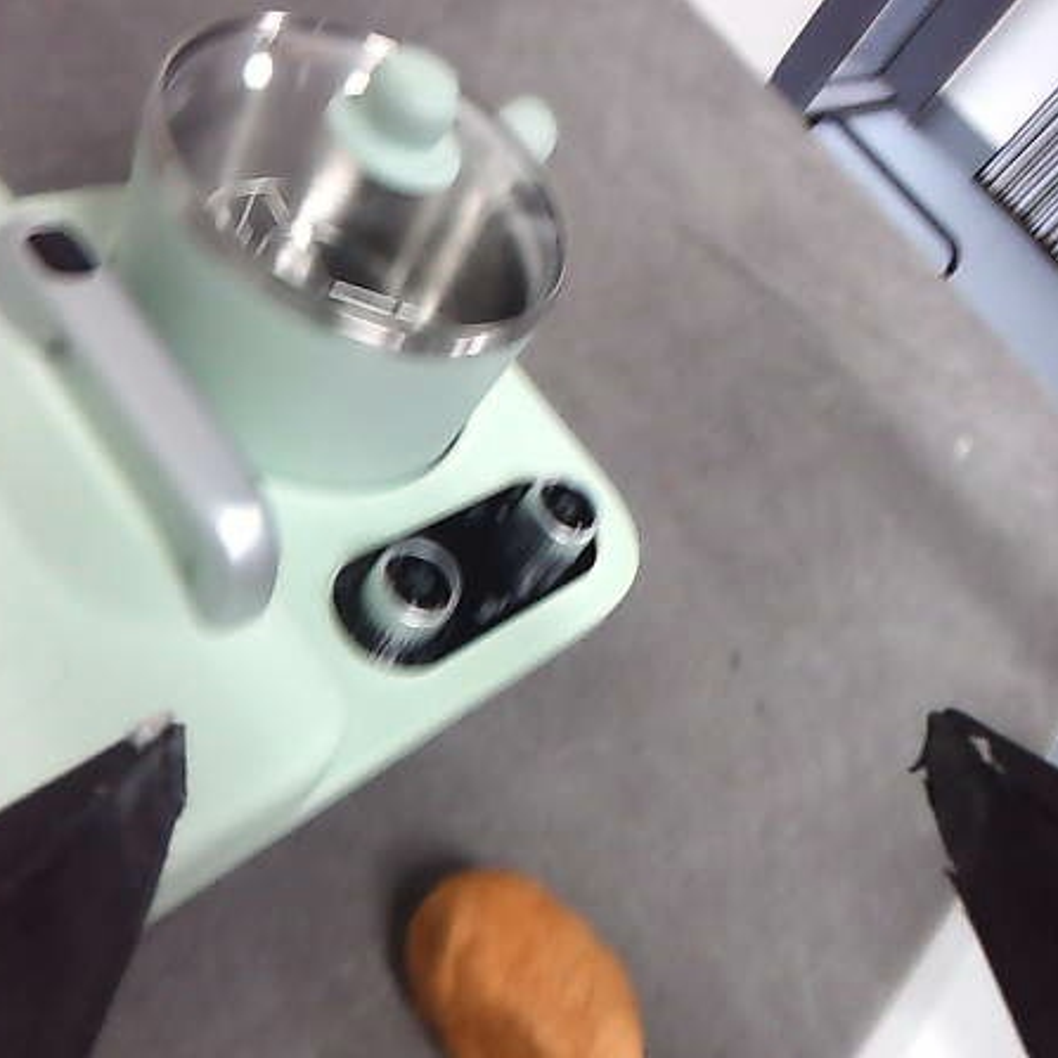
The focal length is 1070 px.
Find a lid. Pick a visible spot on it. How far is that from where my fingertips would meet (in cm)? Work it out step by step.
Where the fingertips would meet: at (563, 749), depth ≈ 12.3 cm
Lid: at (372, 145), depth ≈ 36.8 cm
Forward = object depth − fingertip depth = 36.8 − 12.3 = 24.5 cm
Right of the fingertips ≈ -6.3 cm
Down from the fingertips ≈ -14.8 cm
Distance = √(forward² + right² + down²) = √(24.5² + (-6.3)² + (-14.8)²) = 29.3 cm
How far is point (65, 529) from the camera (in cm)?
31.9
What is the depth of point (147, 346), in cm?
32.5
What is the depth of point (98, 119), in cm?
55.1
